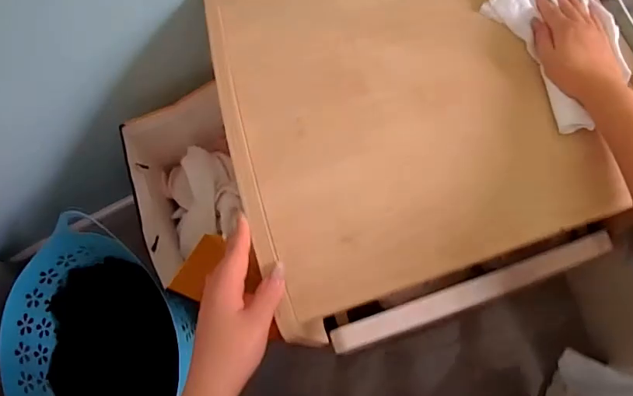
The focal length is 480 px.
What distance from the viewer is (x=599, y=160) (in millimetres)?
377

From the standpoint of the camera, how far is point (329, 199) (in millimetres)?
401

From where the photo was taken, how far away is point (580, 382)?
45.0 centimetres

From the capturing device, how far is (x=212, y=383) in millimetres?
308

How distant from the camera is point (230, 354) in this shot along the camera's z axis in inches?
12.52

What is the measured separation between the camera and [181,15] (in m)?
0.545

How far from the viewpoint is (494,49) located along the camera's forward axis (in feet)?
1.401

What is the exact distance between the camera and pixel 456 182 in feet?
1.270

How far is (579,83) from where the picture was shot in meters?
0.374
